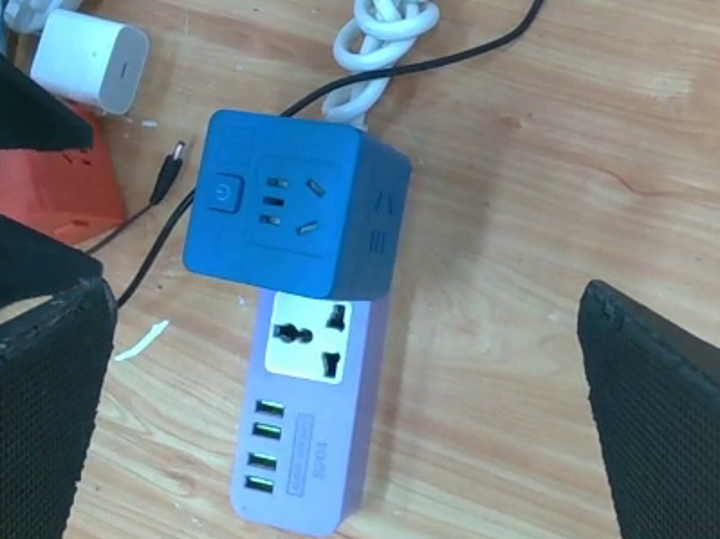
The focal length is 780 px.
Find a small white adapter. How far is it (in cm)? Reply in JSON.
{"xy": [92, 49], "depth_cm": 36.6}
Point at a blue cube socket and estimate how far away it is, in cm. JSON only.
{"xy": [300, 182], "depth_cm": 26.3}
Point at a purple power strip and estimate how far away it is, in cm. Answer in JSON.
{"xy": [305, 419], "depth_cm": 31.6}
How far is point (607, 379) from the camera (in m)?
0.13
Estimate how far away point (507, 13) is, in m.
0.34
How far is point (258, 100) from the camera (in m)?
0.37
